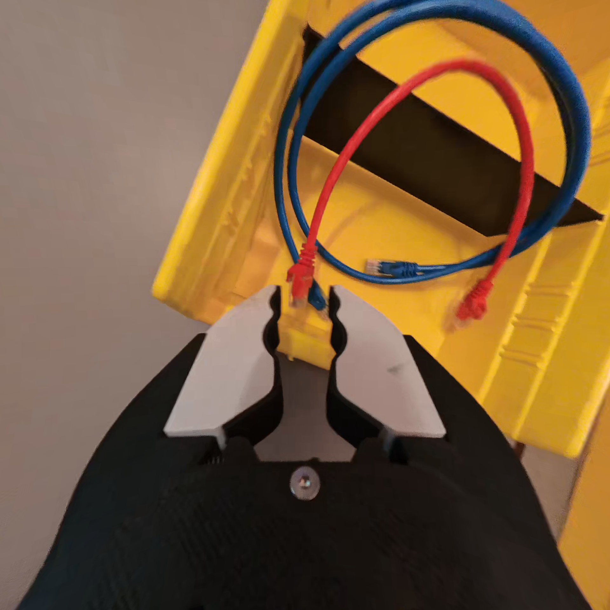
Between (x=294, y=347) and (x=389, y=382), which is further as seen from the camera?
(x=294, y=347)

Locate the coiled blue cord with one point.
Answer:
[561,82]

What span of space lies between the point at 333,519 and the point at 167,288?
8.8cm

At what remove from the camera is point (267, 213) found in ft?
0.634

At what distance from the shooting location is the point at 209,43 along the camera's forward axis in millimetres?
183

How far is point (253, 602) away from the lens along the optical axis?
37 mm

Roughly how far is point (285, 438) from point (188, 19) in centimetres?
32.0

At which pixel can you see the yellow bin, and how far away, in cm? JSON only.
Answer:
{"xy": [224, 185], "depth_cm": 10.8}

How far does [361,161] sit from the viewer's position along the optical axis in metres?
0.196

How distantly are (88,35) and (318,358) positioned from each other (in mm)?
263

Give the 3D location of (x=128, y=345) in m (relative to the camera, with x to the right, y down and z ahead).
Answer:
(-0.131, 0.030, 0.189)

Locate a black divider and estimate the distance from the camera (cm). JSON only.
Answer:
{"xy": [429, 148], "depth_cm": 15.8}

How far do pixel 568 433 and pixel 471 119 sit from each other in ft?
0.783

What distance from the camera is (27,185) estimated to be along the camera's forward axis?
17.2cm

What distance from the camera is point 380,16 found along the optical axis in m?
0.167

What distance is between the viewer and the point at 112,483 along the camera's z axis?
5.3 cm

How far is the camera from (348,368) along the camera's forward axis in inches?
3.15

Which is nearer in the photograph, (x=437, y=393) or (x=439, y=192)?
(x=437, y=393)

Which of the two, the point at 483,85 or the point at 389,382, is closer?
the point at 389,382

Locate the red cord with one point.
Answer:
[299,280]

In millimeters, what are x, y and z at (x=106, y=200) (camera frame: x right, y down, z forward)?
(-140, -73, 180)
